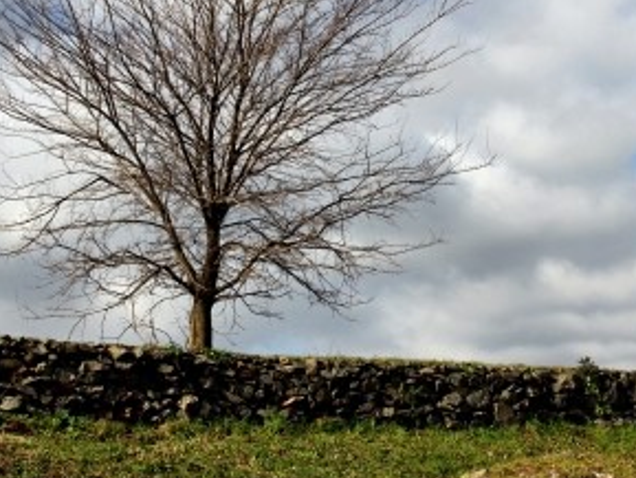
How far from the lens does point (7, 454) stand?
599 inches

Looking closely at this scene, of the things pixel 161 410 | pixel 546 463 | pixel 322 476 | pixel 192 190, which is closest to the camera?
pixel 546 463

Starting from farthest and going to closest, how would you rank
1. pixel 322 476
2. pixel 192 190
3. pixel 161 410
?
pixel 192 190
pixel 161 410
pixel 322 476

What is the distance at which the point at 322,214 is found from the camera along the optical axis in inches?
883

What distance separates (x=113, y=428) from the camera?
1747 cm

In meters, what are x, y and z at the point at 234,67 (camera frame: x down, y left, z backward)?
(-3.05, 1.48, -22.47)

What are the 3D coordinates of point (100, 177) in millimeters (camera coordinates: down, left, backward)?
(-1111, 3906, -22912)

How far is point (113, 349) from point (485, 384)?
5.98 metres

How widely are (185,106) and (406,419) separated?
6905 mm

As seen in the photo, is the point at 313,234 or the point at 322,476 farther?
the point at 313,234

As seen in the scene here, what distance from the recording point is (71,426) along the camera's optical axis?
1732 centimetres

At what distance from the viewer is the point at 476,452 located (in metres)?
17.7

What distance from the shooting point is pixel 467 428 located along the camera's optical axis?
65.2ft

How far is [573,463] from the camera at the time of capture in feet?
38.8

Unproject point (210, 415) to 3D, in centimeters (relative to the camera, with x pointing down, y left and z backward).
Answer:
(254, 155, -1851)

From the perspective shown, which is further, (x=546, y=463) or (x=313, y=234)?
(x=313, y=234)

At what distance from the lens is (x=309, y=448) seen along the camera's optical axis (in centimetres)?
1698

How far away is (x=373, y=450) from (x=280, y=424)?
1.92 meters

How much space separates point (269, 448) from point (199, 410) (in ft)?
6.92

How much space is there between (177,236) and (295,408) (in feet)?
15.3

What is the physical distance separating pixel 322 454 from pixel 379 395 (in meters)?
3.25

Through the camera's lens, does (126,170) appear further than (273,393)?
Yes

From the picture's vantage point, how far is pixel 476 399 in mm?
20251
